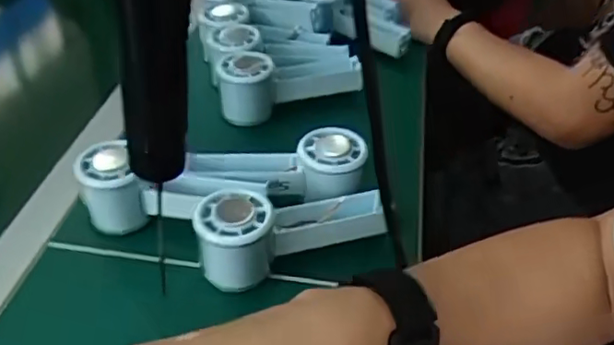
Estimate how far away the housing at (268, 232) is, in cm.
46.6
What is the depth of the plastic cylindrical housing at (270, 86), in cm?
64.2
